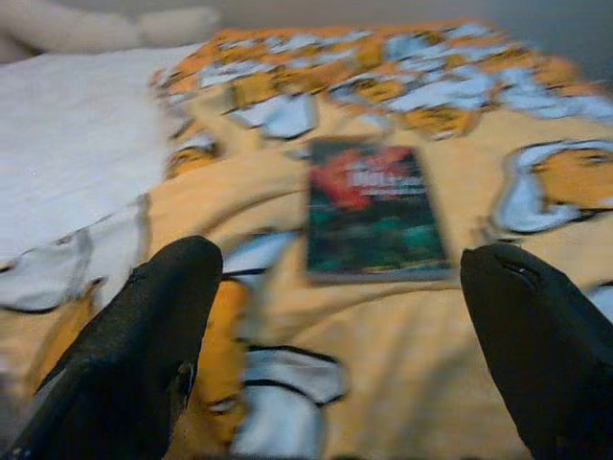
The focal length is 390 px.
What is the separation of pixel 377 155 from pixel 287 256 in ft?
0.584

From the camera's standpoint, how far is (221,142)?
496mm

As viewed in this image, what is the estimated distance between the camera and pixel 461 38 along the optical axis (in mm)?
1018

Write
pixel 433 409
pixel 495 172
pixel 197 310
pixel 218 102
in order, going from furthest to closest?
pixel 218 102
pixel 495 172
pixel 433 409
pixel 197 310

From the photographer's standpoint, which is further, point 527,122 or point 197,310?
point 527,122

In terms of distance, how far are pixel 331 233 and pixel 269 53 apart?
0.831 m

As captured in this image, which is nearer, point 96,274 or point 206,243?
point 206,243

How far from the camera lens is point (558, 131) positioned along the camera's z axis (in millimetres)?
525

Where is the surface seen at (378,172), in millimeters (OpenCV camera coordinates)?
(79, -66, 450)

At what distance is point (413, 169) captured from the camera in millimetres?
457

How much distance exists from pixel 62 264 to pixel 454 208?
406 mm

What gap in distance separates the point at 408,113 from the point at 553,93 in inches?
10.34

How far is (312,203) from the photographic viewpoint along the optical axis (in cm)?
41.3

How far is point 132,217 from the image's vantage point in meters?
0.414

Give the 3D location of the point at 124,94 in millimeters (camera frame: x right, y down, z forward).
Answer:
(-425, -313, 902)

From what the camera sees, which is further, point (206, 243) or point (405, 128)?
point (405, 128)

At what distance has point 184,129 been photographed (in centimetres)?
56.4

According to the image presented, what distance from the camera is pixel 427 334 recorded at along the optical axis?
33.9 cm

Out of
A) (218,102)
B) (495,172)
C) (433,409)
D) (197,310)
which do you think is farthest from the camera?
(218,102)

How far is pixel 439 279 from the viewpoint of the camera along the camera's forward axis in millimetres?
354

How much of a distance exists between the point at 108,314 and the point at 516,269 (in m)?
0.077

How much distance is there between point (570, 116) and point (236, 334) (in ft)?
1.831

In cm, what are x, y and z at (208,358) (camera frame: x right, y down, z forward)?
(-8.4, 10.6, 32.7)
